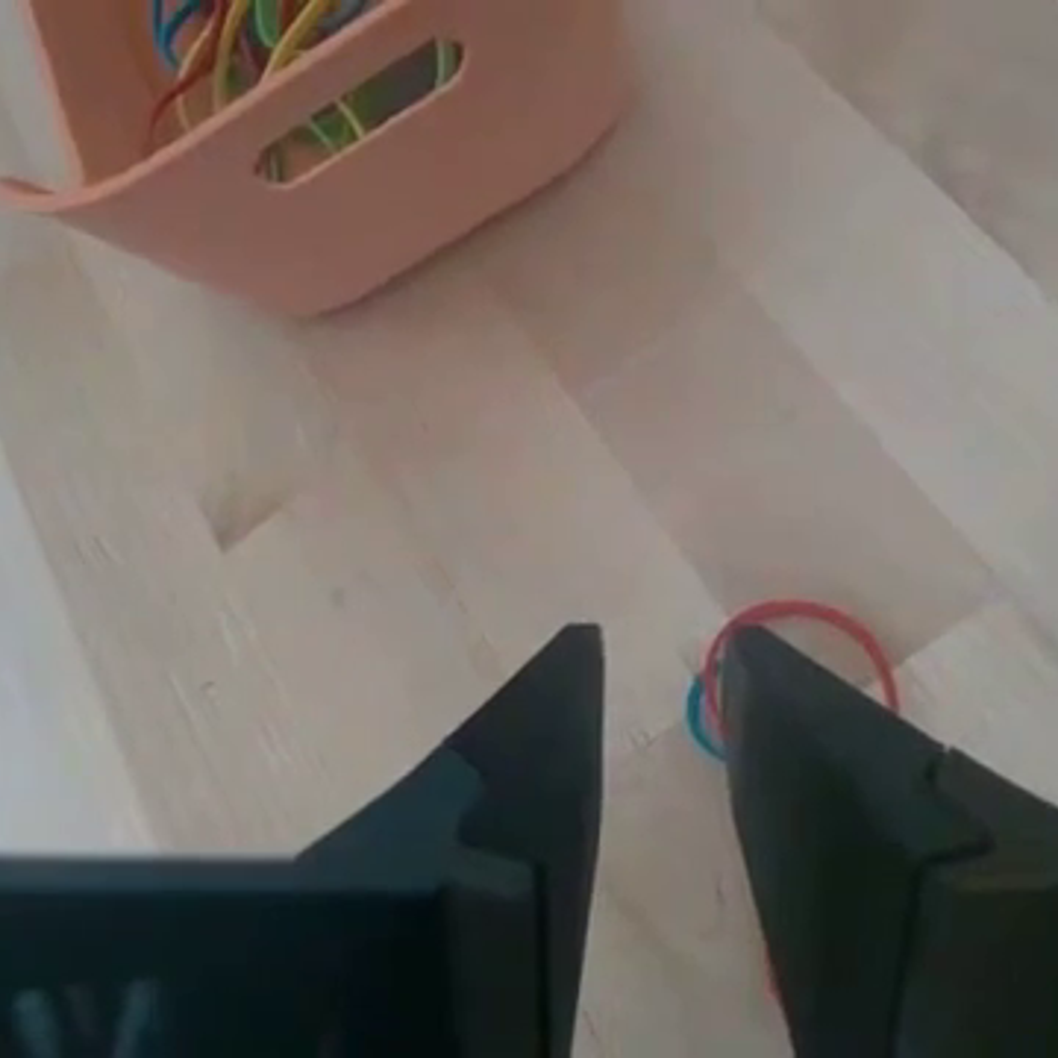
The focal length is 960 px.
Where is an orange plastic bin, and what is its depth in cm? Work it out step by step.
Position in the image: (486, 148)
Opposite edges: (69, 158), (577, 158)
Apparent size = 577 - 69 = 508 px
True size ≈ 11.7 cm
Distance = focal length · true size / apparent size = 960 · 11.7 / 508 = 22.1 cm
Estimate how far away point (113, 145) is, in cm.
23.5
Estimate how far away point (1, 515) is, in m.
0.27
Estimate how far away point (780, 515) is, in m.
0.20
